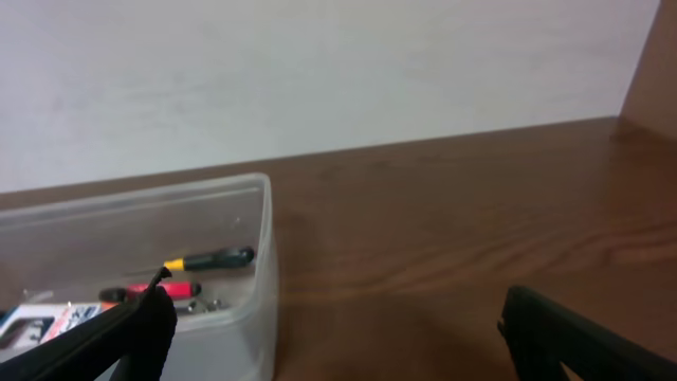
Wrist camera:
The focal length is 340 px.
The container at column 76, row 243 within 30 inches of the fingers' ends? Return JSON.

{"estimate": true}

